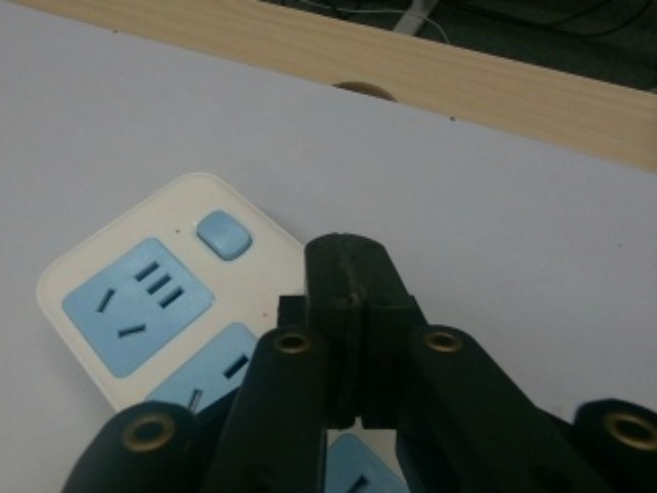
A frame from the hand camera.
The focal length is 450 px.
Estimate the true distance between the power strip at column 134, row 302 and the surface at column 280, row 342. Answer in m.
0.073
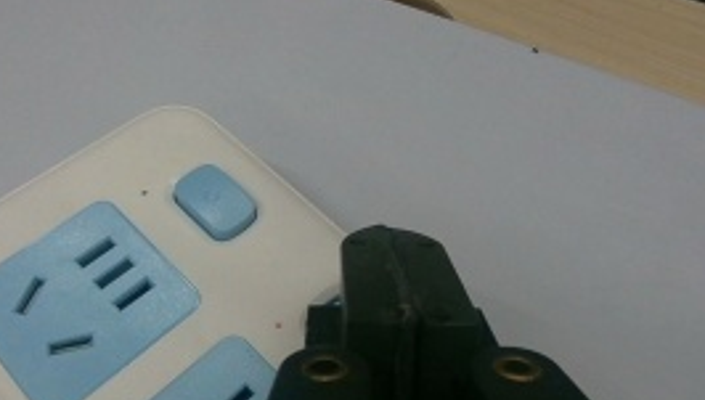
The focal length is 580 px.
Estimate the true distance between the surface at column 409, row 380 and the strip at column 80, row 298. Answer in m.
0.067
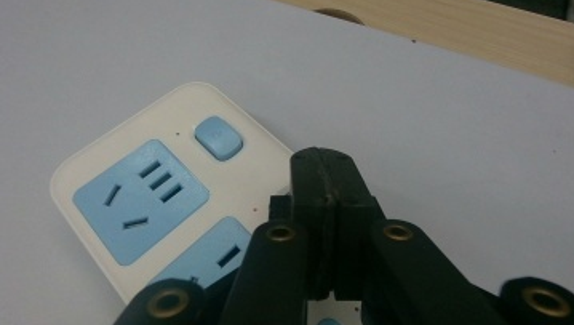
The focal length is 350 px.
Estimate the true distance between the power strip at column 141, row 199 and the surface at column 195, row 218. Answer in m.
0.020
